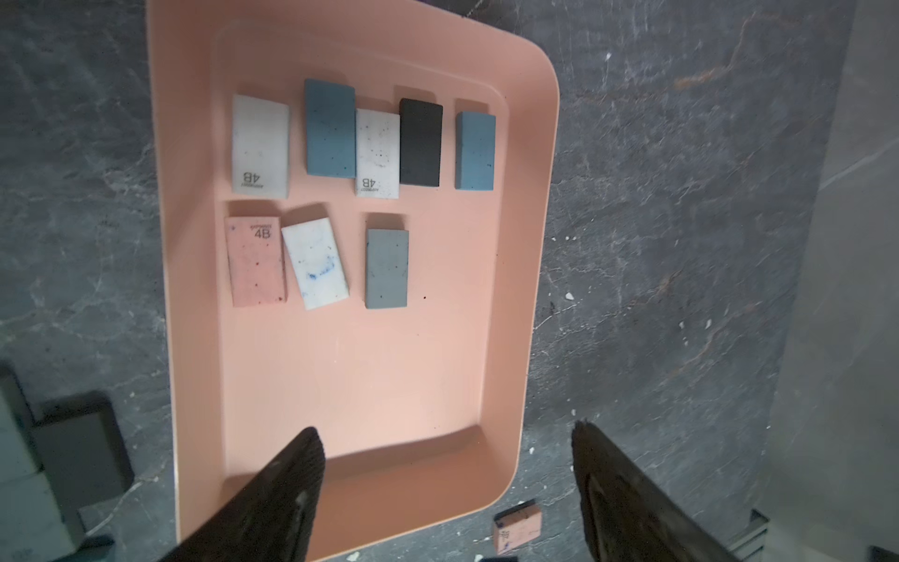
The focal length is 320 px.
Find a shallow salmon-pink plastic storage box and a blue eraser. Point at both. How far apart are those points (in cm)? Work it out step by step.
Shallow salmon-pink plastic storage box: at (407, 381), depth ≈ 21.3 cm
Blue eraser: at (329, 98), depth ≈ 16.2 cm
Offset in the image plane ≈ 15.7 cm
Depth offset = 21.3 - 16.2 = 5.1 cm
Straight-line distance = sqrt(offset in the image plane^2 + depth offset^2) = sqrt(15.7^2 + 5.1^2) = 16.5 cm
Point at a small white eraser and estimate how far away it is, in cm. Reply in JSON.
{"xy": [310, 242], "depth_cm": 17.1}
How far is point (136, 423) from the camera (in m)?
0.164
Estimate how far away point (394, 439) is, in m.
0.217
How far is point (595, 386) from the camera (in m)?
0.288
